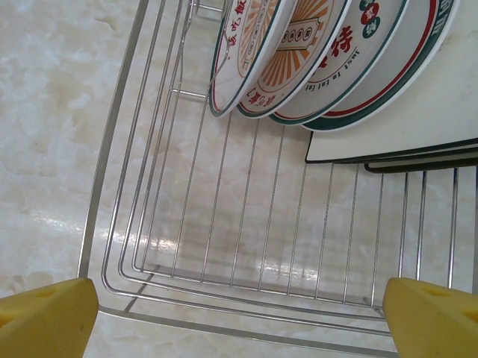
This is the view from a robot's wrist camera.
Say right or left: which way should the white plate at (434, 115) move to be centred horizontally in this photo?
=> Left
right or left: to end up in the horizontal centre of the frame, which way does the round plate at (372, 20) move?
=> Left
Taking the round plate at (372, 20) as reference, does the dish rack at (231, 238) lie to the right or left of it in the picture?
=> Left
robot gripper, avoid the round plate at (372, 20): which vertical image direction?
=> Down
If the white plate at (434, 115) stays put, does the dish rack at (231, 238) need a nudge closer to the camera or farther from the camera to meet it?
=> Closer
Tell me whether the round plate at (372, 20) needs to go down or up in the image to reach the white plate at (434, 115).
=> Down
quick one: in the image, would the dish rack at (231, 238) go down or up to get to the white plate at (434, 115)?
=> Up
